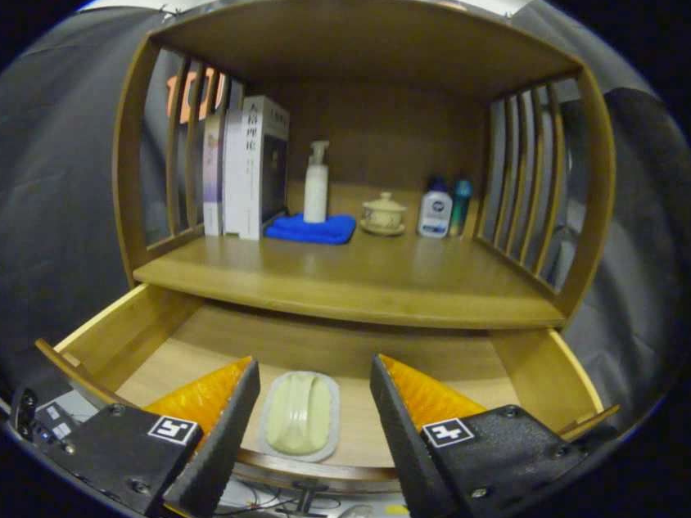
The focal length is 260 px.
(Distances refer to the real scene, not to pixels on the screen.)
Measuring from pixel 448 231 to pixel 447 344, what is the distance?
281mm

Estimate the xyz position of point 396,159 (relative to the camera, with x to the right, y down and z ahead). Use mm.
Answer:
(107, -230, 496)

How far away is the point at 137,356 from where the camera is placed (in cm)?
22.0

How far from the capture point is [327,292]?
0.842 ft

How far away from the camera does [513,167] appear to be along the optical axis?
0.365 meters

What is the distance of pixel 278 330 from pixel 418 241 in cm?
30.1

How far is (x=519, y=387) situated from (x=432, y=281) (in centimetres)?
20.8

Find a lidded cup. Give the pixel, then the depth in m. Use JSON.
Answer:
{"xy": [383, 212], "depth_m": 0.461}

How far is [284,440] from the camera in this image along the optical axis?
176mm

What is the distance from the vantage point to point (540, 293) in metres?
0.279

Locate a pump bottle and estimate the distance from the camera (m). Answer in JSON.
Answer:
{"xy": [317, 183], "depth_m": 0.481}

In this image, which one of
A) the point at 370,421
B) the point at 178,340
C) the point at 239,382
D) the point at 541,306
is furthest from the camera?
the point at 178,340

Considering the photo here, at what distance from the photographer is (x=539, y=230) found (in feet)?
1.009

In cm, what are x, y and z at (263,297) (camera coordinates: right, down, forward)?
(-7.6, 4.1, 23.4)

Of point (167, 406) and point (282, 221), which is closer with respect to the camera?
point (167, 406)

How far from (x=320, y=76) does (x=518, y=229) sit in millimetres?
487

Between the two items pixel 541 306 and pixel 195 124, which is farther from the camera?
pixel 195 124

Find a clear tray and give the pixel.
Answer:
(301, 414)

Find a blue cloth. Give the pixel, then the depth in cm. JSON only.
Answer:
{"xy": [311, 227], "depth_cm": 41.6}

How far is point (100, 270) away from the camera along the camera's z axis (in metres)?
0.727

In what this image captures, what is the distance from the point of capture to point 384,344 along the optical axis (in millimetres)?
348
